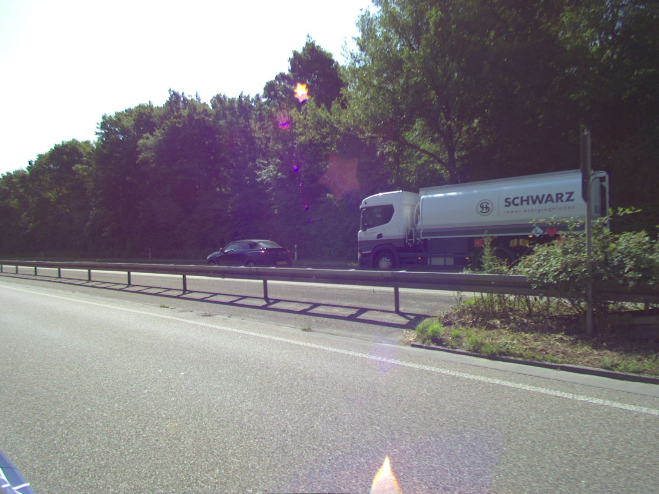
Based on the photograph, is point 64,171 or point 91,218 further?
point 64,171

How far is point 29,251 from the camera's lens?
7567 centimetres

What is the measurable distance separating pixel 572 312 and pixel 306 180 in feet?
84.5

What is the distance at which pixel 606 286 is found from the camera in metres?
5.88

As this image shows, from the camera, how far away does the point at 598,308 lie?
252 inches

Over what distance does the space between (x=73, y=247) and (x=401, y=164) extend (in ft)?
175

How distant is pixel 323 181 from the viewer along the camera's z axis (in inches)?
1230

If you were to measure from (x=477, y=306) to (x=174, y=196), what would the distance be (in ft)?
131

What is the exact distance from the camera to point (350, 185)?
28.3m

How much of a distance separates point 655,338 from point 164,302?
36.6ft

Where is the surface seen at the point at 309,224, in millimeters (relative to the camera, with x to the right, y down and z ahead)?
(-1675, -1807, 33166)

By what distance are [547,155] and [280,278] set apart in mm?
18788

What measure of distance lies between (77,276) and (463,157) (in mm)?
22487

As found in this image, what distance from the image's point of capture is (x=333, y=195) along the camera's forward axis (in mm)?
31138

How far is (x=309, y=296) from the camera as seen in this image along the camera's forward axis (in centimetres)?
1088

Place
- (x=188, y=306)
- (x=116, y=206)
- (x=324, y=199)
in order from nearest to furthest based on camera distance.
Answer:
(x=188, y=306) → (x=324, y=199) → (x=116, y=206)

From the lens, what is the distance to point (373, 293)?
34.2 feet

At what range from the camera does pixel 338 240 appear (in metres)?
28.5

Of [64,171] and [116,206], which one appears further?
[64,171]

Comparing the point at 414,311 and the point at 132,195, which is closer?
the point at 414,311

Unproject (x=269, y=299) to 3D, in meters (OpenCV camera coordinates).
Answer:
(-1.63, 1.36, 11.00)

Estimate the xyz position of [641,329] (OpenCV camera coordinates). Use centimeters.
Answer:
(424, 109, 576)

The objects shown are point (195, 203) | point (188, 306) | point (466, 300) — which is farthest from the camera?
point (195, 203)
